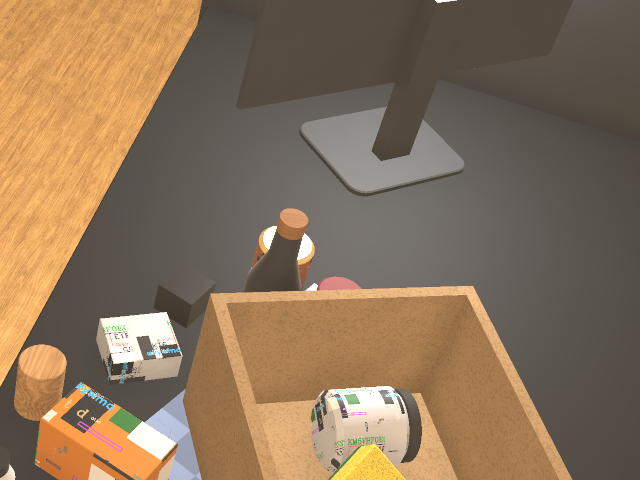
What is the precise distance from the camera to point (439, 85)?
186.0 cm

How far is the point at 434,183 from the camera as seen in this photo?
1.650 m

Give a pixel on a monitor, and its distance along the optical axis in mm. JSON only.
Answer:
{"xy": [381, 54], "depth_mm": 1518}

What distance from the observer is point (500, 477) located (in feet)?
3.782

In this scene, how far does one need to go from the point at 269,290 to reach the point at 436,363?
0.766ft

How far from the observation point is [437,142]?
171.4 cm

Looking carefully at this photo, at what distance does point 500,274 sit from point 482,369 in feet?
1.197

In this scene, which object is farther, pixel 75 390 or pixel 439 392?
pixel 439 392

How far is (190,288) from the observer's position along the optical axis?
4.284 feet

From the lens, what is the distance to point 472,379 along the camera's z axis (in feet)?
3.955

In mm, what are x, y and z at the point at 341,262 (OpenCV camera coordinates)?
(28, 30, 1467)

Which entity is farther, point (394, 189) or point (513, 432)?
point (394, 189)

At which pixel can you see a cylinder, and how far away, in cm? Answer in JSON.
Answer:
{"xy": [39, 381], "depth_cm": 112.1}

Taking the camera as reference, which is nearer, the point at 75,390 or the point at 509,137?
the point at 75,390

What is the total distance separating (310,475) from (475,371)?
0.687 feet

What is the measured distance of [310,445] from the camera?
122.4 centimetres

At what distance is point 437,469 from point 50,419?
433 mm

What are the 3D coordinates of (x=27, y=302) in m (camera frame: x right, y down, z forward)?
(-0.652, 0.139, 2.481)

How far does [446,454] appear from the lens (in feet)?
4.141
